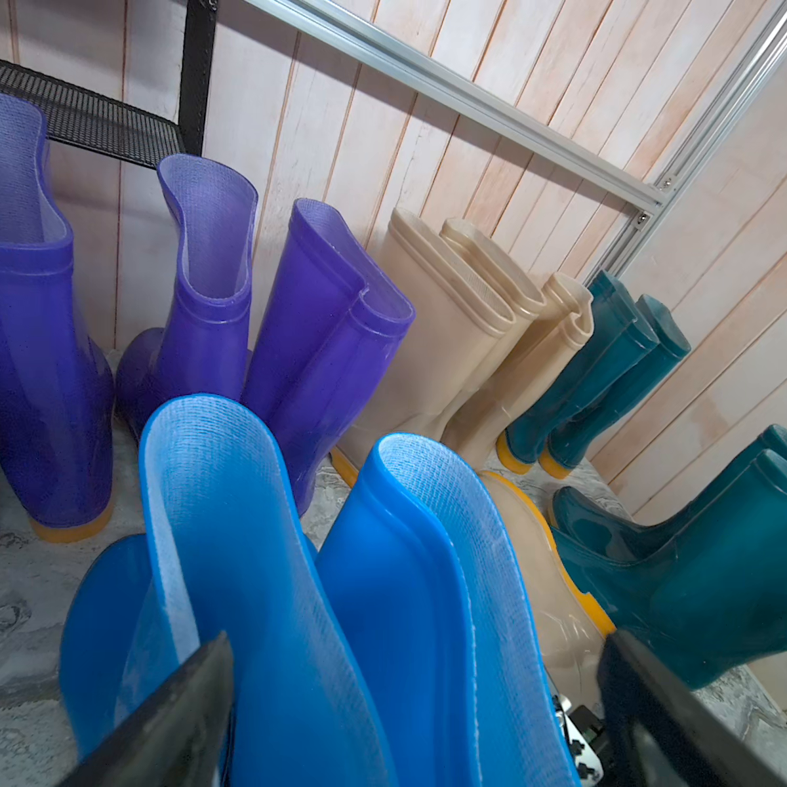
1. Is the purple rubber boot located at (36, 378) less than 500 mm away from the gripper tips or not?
Yes
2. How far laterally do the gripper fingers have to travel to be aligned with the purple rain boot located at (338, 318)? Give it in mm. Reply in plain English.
Seen from the wrist camera, the purple rain boot located at (338, 318) is offset from the fingertips by 55 mm left.
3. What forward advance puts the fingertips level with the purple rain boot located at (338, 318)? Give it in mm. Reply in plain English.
Along the tool axis, the purple rain boot located at (338, 318) sits beyond the tool tip by 239 mm.
